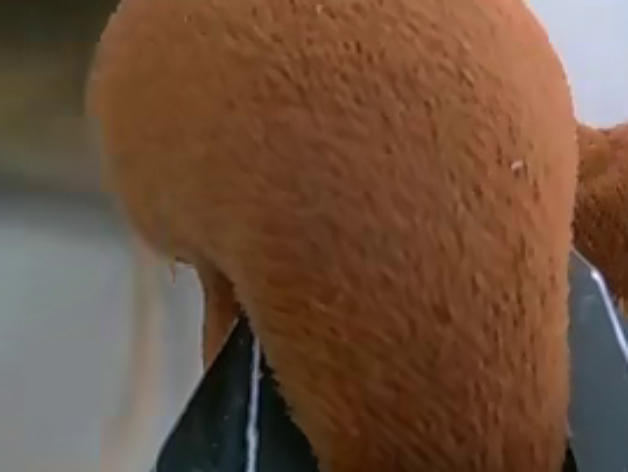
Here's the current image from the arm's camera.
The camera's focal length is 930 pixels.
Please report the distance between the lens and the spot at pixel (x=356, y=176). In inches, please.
~2.5 inches.

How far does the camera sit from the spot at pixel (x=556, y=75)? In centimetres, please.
~7.7 centimetres.

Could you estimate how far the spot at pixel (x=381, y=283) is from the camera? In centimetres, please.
~6.1 centimetres.

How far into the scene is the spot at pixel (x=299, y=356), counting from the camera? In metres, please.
~0.064 metres.

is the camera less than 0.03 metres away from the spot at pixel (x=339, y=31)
No.

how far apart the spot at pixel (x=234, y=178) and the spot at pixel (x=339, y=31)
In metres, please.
~0.014 metres.

